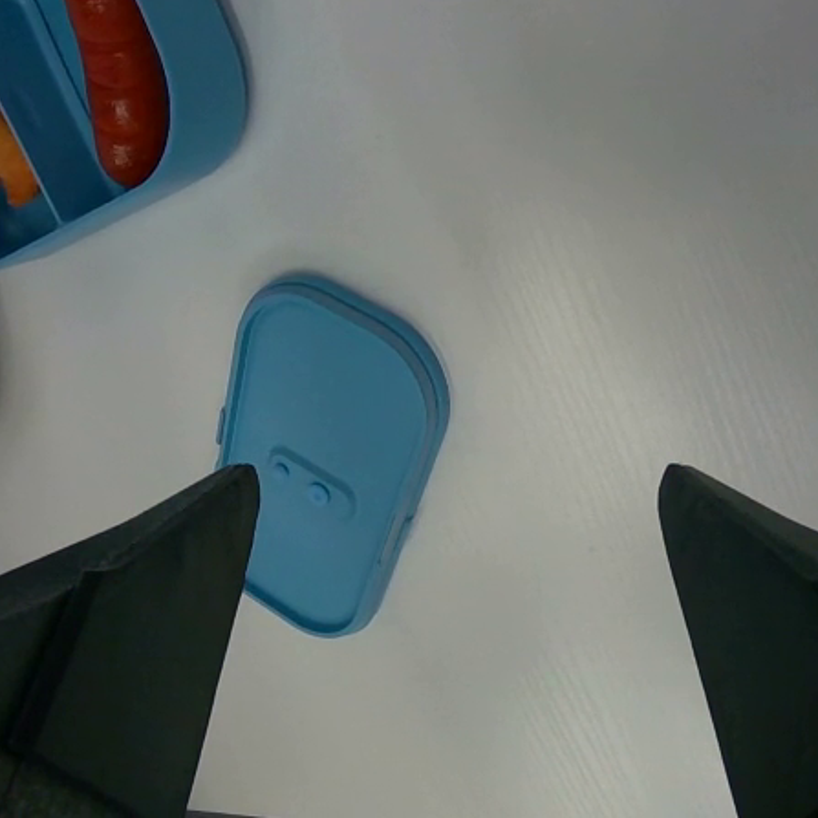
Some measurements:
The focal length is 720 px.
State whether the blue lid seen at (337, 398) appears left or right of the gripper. Easy: left.
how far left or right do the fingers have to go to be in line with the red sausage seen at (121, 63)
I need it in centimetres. Best guess: 11.9 centimetres to the left.
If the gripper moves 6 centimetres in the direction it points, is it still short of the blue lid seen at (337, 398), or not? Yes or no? yes
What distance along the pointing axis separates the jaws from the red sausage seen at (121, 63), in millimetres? 169 millimetres along the approach axis.
